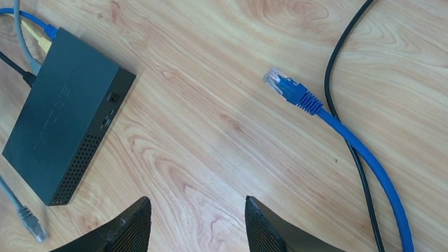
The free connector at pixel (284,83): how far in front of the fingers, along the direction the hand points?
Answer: approximately 91 mm
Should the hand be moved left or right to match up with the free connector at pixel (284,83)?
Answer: right
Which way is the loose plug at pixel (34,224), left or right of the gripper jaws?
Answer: left
